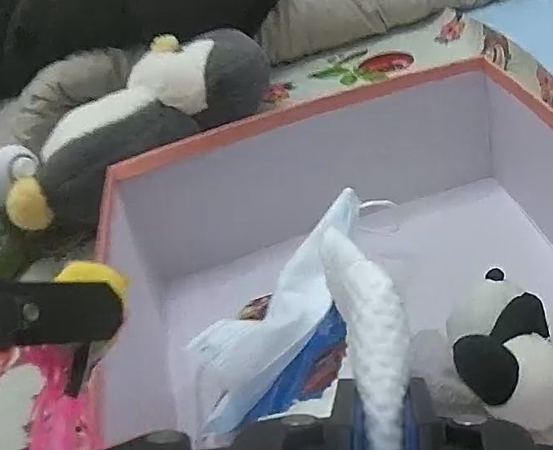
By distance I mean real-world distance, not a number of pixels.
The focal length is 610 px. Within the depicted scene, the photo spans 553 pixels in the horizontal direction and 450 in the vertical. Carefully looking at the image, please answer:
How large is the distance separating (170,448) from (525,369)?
24.5 cm

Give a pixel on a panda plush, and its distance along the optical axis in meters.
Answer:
(510,352), 0.289 meters

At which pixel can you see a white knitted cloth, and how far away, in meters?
(378, 343), 0.137 meters

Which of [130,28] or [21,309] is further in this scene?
[130,28]

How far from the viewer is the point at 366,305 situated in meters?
0.14

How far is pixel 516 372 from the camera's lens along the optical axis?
0.28m

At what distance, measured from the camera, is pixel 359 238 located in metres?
0.50

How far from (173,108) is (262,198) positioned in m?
0.17

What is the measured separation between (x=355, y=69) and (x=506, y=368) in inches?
21.01

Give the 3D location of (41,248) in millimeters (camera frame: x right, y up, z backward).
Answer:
(-254, -24, -626)

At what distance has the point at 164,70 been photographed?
24.30 inches

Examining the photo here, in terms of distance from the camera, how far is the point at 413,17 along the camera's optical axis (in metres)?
0.80

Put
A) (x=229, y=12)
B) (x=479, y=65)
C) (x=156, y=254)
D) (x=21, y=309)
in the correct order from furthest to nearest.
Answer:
(x=229, y=12) → (x=156, y=254) → (x=479, y=65) → (x=21, y=309)

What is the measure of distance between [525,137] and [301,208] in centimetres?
19.1

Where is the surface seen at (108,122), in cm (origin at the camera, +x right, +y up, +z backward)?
(-16.3, 9.7, -56.8)

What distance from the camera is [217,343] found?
0.30m

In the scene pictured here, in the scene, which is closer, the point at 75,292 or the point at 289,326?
the point at 75,292

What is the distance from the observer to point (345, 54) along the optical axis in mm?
789

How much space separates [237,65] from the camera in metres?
0.62
